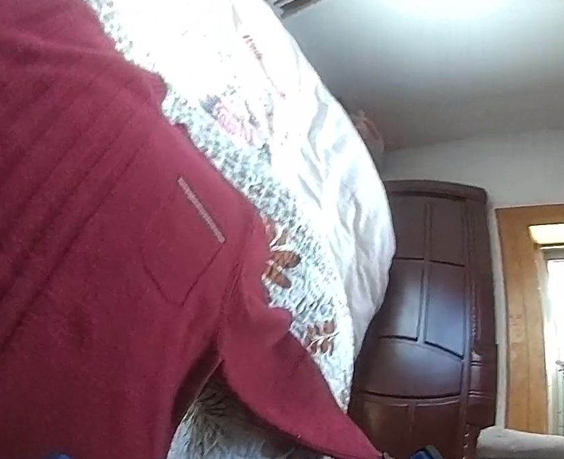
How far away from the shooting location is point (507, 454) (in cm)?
80.2

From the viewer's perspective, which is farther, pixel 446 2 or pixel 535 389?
pixel 446 2

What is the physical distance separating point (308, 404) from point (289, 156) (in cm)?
60.6

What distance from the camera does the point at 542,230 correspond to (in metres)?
1.417

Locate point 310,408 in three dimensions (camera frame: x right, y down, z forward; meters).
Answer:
(0.047, 0.265, 0.583)

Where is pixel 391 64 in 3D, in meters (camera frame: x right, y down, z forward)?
(0.518, -0.801, 1.823)

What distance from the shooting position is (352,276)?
1107 millimetres

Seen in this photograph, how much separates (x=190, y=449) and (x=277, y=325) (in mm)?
205

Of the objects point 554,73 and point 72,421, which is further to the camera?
point 554,73

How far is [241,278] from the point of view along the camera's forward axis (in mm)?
465

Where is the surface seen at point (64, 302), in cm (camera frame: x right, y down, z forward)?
(-15.4, 4.6, 26.3)

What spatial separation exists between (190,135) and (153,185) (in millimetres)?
211

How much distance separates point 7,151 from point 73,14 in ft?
0.511

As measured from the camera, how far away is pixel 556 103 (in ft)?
5.596

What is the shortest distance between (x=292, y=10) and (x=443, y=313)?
4.391ft

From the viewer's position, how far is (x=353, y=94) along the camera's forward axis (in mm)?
1992

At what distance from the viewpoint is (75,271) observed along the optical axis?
0.902ft

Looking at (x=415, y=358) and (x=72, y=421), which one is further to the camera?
(x=415, y=358)

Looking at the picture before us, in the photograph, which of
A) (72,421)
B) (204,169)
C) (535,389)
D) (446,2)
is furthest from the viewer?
(446,2)

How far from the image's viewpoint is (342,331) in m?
0.712

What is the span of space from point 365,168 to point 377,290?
37.8 cm

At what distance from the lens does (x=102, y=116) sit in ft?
1.001

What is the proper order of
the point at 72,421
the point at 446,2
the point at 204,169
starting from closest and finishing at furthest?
the point at 72,421 < the point at 204,169 < the point at 446,2
